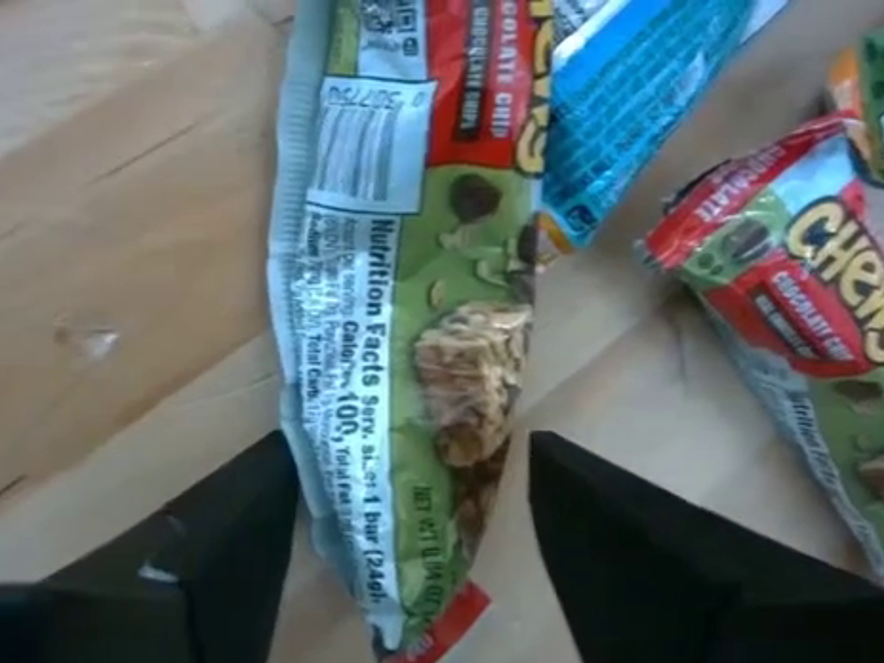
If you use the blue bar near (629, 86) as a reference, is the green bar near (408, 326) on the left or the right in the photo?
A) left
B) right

A

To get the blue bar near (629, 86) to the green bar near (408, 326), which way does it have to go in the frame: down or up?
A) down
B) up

A

